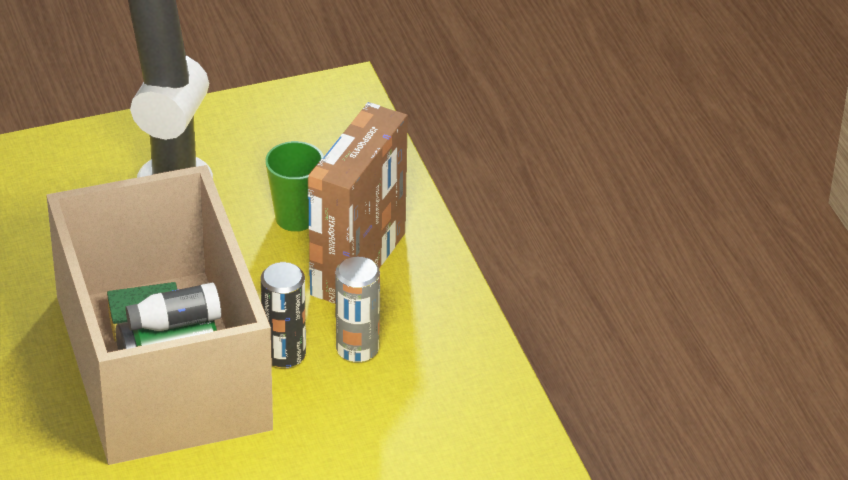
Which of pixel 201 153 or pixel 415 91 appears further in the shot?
pixel 415 91

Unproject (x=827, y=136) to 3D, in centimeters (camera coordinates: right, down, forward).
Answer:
(73.8, -18.9, 473.3)

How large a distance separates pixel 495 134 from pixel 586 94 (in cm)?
21.0

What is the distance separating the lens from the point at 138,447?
9.941 ft

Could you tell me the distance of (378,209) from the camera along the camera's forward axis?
3222mm

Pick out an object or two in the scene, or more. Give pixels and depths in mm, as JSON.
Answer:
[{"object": "bottle", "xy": [175, 309], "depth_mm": 3053}]

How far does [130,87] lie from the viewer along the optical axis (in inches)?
188.89

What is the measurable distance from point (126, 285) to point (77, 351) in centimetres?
15.3

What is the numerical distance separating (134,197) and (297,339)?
10.49 inches

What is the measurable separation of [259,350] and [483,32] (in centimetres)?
204.9

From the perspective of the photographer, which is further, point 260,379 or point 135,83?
point 135,83

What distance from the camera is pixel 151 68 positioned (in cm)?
321.9

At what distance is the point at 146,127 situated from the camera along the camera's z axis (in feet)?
10.730

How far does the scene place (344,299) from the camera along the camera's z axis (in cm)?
310.0

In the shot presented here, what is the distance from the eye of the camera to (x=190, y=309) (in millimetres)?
3058

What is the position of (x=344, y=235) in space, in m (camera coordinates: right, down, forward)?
(-0.097, -0.005, 3.159)

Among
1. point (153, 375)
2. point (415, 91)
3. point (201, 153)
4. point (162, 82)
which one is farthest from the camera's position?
point (415, 91)

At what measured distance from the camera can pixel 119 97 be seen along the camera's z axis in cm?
477.5
